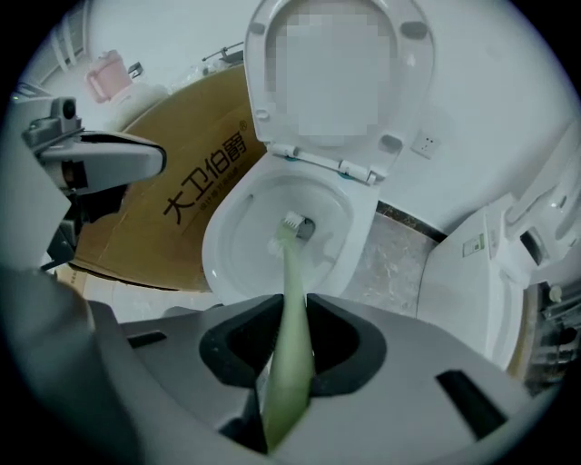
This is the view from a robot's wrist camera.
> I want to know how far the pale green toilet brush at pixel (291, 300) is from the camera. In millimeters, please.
Depth: 107 mm.
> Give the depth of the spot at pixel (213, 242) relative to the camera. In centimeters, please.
The camera is 30.3 cm from the spot at pixel (213, 242).
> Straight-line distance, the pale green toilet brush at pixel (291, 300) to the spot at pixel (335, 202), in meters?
Looks like 0.335 m.
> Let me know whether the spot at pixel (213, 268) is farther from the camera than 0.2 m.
Yes.
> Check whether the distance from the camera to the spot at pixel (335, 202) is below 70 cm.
Yes.
